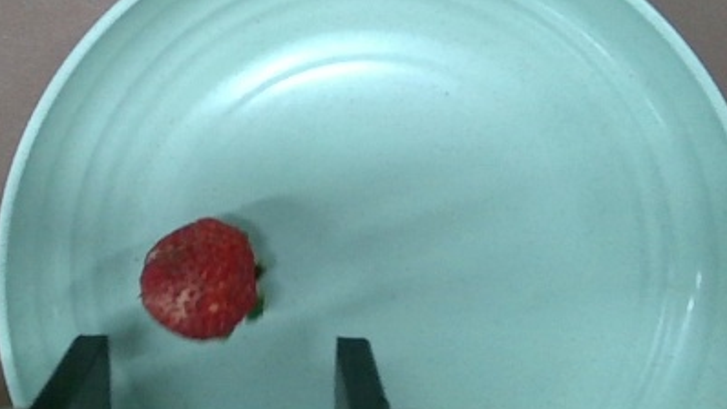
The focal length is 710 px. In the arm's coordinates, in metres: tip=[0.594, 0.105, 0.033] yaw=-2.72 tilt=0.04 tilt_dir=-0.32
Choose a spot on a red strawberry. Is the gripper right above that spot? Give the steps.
Red strawberry: at (200, 272)
Where the gripper would land: (227, 344)
Offset right in the image ≈ -0.007 m
Offset up in the image ≈ 0.019 m
Image right, in the arm's axes = (cos(yaw), sin(yaw)) = (cos(-2.72), sin(-2.72)) = (-0.912, -0.409)
Image up, in the arm's axes = (-sin(yaw), cos(yaw)) = (0.409, -0.912)
Move = offset right * image right + offset up * image up = -0.007 * (-0.912, -0.409) + 0.019 * (0.409, -0.912) = (0.014, -0.014) m
Target = tip + move = (0.594, 0.105) + (0.014, -0.014) = (0.608, 0.091) m
Distance to move = sqrt(0.014^2 + (-0.014)^2) = 0.01980 m
Lined up (within 0.02 m)? 0.01980 < 0.02, so yes
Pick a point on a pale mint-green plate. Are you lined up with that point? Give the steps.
Pale mint-green plate: at (481, 163)
Where the gripper would land: (227, 344)
Offset right in the image ≈ 0.070 m
Offset up in the image ≈ 0.042 m
Image right, in the arm's axes = (cos(yaw), sin(yaw)) = (cos(-2.72), sin(-2.72)) = (-0.912, -0.409)
Image up, in the arm's axes = (-sin(yaw), cos(yaw)) = (0.409, -0.912)
Move = offset right * image right + offset up * image up = 0.070 * (-0.912, -0.409) + 0.042 * (0.409, -0.912) = (-0.047, -0.067) m
Target = tip + move = (0.594, 0.105) + (-0.047, -0.067) = (0.547, 0.038) m
Distance to move = sqrt((-0.047)^2 + (-0.067)^2) = 0.082 m
Lined up (within 0.02 m)? 0.082 >= 0.02, so no
